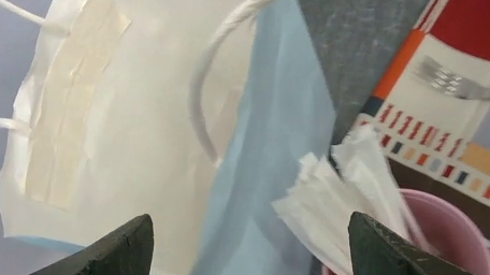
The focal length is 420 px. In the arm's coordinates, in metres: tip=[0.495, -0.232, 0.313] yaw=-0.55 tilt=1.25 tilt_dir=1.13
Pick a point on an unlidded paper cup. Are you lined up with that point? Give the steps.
Unlidded paper cup: pixel (448, 230)
Going straight down, the gripper lands at: (322, 269)
Offset right in the image ≈ 0.085 m
Offset up in the image ≈ 0.026 m
Image right, in the arm's axes = (cos(yaw), sin(yaw)) = (cos(-0.55), sin(-0.55)) = (0.853, -0.523)
Image up, in the arm's axes = (-sin(yaw), cos(yaw)) = (0.523, 0.853)
Move = offset right × image right + offset up × image up = 0.085 × (0.853, -0.523) + 0.026 × (0.523, 0.853) = (0.086, -0.022) m
Goal = tip + move = (0.495, -0.232) + (0.086, -0.022) = (0.581, -0.254) m
Length of the move = √(0.086² + (-0.022)²) = 0.089 m
Lined up (within 0.02 m)? 0.089 ≥ 0.02, so no
